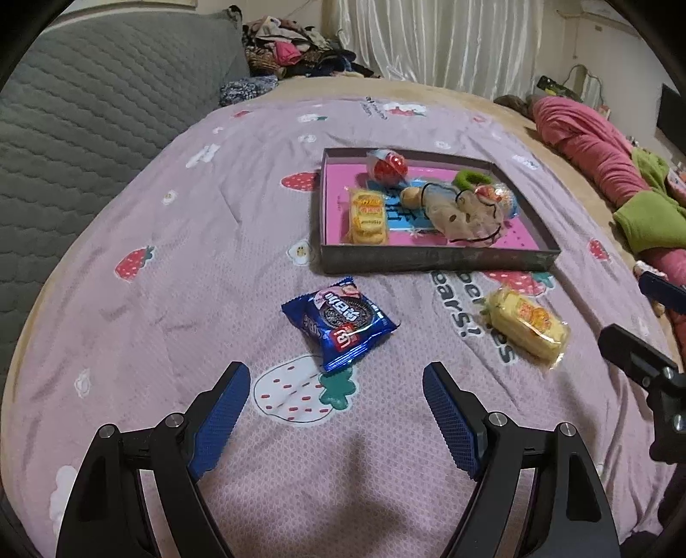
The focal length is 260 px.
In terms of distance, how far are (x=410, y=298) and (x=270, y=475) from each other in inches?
7.64

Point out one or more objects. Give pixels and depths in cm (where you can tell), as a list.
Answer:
- tan pouch (465, 215): 25.2 cm
- green ring (472, 178)
- dark tray (429, 260): 25.9 cm
- red egg toy (388, 165): 31.3 cm
- yellow cake packet (368, 211): 27.4 cm
- blue cookie packet (341, 323): 20.1 cm

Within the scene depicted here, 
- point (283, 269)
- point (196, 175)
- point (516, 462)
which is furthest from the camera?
point (196, 175)

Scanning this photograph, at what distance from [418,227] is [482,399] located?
208mm

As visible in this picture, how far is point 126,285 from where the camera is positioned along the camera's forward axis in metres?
0.232

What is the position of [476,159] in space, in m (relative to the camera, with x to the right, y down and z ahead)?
(0.243, -0.238, 0.378)

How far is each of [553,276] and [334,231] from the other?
292mm

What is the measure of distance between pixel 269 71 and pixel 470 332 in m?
1.729

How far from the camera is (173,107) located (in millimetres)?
571

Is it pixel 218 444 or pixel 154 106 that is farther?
pixel 154 106

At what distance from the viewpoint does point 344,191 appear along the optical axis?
1.144ft

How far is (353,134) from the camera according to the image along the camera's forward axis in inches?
17.96

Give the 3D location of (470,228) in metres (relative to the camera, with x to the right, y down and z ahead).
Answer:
(0.137, -0.069, 0.246)

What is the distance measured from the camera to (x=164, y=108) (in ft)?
1.747

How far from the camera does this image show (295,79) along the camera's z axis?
1173 mm

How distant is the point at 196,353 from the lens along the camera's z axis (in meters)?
0.197

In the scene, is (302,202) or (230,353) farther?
(302,202)

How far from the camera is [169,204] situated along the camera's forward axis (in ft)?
1.081
